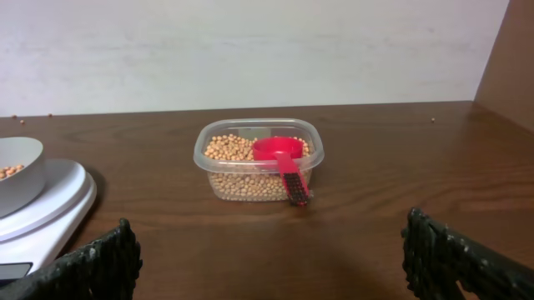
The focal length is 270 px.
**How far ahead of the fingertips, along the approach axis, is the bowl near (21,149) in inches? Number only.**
9.2

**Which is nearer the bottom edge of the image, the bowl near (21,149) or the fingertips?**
the fingertips

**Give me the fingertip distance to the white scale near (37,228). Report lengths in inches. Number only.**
12.3

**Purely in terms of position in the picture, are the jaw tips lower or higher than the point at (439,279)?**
higher

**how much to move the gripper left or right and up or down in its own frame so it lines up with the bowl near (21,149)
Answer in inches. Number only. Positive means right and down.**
[-12.2, 2.8]

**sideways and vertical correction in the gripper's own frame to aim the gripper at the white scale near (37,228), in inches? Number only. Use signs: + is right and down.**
[-9.6, 4.9]

